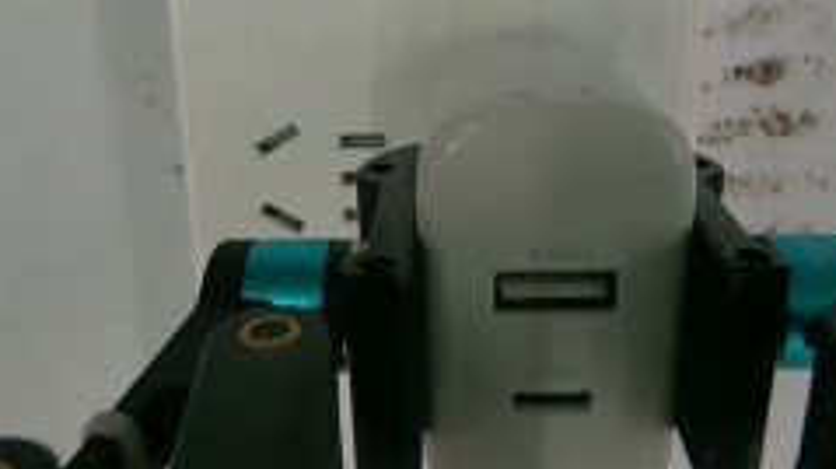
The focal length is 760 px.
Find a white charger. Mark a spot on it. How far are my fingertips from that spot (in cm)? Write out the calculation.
Where the fingertips would meet: pixel (513, 208), depth ≈ 11.2 cm
White charger: pixel (554, 159), depth ≈ 8.2 cm
Forward = object depth - fingertip depth = 8.2 - 11.2 = -3.0 cm
Right of the fingertips ≈ 0.2 cm
Down from the fingertips ≈ -0.7 cm
Total distance = sqrt(forward^2 + right^2 + down^2) = sqrt((-3.0)^2 + 0.2^2 + (-0.7)^2) = 3.1 cm
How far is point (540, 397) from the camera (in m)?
0.089
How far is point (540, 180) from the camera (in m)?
0.082
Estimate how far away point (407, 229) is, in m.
0.086
